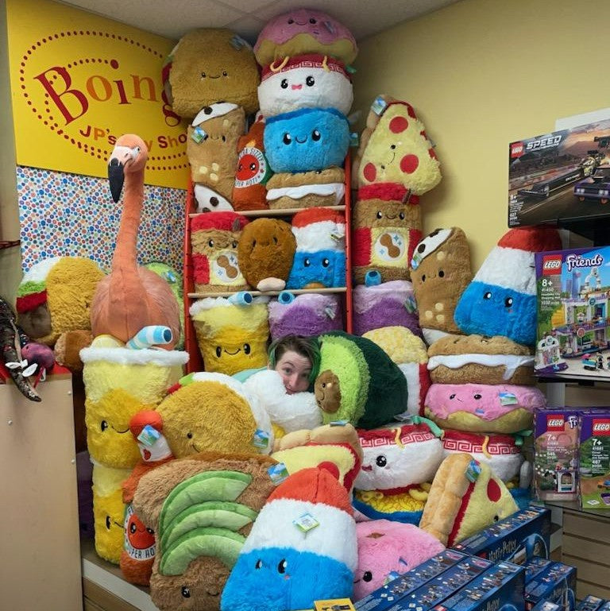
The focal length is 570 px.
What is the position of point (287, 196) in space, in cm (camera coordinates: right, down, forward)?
(-8, -50, 260)

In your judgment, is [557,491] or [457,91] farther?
[457,91]

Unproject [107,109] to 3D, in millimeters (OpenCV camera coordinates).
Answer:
(-909, -903, 2631)

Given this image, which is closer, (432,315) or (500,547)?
(500,547)

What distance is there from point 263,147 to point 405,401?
1361 millimetres

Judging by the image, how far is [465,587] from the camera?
48.8 inches

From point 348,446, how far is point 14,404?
107 centimetres

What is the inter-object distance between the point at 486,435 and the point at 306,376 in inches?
27.9

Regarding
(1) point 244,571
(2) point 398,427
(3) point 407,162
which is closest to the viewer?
(1) point 244,571

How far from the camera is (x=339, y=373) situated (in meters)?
1.98

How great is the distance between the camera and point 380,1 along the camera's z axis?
2.55 m

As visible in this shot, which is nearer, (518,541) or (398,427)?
(518,541)

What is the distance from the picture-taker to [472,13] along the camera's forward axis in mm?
2527

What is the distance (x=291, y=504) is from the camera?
140cm

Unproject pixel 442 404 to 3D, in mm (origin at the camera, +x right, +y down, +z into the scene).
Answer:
(522, 375, 2178)

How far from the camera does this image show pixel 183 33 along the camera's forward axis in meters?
2.83

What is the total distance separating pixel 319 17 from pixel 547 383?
185 cm

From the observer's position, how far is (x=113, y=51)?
2654 millimetres

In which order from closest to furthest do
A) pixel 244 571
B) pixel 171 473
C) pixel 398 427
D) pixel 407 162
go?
pixel 244 571 < pixel 171 473 < pixel 398 427 < pixel 407 162

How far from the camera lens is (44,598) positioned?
1915 mm

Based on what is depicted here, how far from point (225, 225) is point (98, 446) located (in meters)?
1.18

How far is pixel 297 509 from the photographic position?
139 cm

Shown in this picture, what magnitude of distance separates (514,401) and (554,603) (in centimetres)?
80
